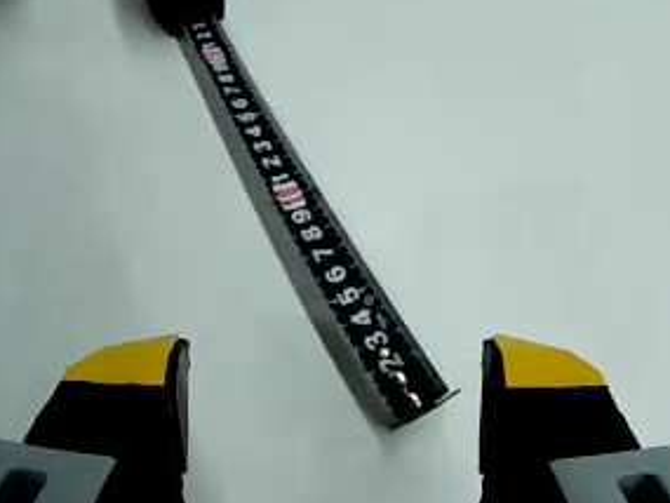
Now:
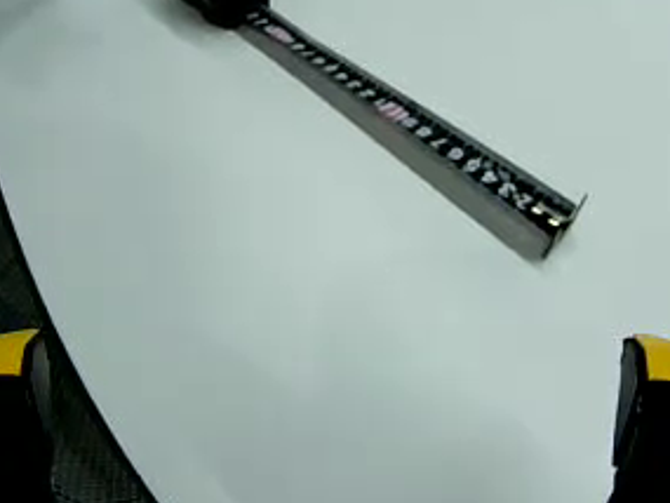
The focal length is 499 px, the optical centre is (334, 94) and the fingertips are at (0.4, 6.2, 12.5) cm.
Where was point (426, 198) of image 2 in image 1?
[293, 316]
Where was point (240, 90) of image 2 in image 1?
[157, 113]
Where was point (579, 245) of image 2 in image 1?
[441, 431]
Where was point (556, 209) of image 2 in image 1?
[426, 385]
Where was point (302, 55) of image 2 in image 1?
[225, 90]
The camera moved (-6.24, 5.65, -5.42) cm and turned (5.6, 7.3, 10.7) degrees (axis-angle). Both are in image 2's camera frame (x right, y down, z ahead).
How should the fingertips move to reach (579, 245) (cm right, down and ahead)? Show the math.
Match in image 1: (441, 431)
Lens distortion: too large to triangulate
Depth by eye: about 18.5 cm
Right of the camera: about 10.3 cm
Down from the camera: about 6.4 cm
From the fingertips = (right, down, depth) - fingertips = (10.3, 6.4, 18.5) - (0.4, 6.2, 12.5) = (9.9, 0.2, 6.0) cm
Between the fingers? no
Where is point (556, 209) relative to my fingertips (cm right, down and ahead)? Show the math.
Match in image 1: (426, 385)
Lens distortion: too large to triangulate
Depth by eye: about 19.2 cm
Right of the camera: about 9.4 cm
Down from the camera: about 4.9 cm
From the fingertips = (right, down, depth) - fingertips = (9.4, 4.9, 19.2) - (0.4, 6.2, 12.5) = (9.0, -1.3, 6.7) cm
Between the fingers? no
